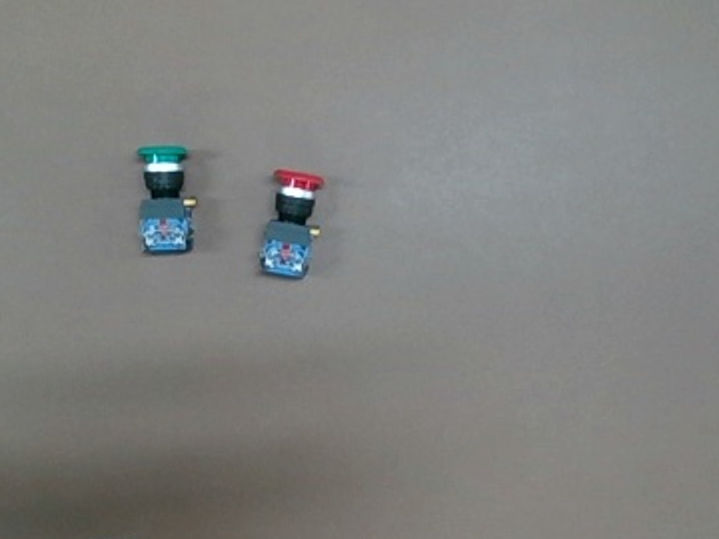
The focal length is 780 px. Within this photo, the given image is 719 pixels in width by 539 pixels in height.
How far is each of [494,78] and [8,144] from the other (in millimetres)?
374

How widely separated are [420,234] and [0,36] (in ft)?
1.153

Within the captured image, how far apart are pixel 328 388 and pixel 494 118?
0.245 metres

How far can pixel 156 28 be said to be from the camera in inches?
23.36

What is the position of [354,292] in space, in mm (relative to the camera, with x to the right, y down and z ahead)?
(-4, 19, 604)

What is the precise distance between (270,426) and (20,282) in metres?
0.224

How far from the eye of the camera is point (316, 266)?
0.603 meters

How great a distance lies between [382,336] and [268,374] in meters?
0.094

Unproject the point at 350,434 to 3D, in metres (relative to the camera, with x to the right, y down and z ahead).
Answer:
(-0.007, 0.131, 0.609)

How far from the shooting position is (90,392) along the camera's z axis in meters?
0.606

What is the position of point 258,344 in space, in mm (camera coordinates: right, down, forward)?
(-79, 59, 605)

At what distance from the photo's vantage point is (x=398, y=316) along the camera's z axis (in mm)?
605

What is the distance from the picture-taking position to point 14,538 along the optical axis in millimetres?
610

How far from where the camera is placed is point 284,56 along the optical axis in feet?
1.952

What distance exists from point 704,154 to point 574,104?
0.357 ft

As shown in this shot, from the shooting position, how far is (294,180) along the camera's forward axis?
0.574 meters

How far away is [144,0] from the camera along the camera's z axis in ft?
1.943

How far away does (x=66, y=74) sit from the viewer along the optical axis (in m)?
0.595
